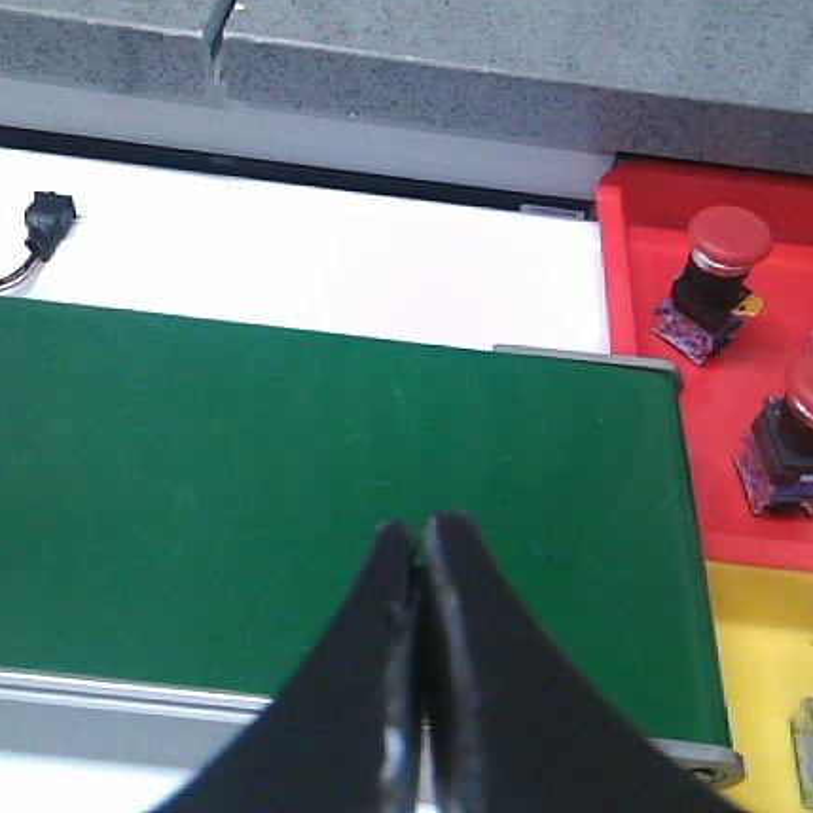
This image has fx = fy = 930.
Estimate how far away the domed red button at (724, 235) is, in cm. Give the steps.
Actual size ~ 3.6 cm
Edges: (690, 235), (770, 235)
Size in pixels = 770 - 690 = 80 px
Depth = focal length * actual size / size in pixels = 930 * 3.6 / 80 = 41.9 cm
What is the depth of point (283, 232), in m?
0.522
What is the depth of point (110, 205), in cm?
52.3
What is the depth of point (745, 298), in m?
0.455
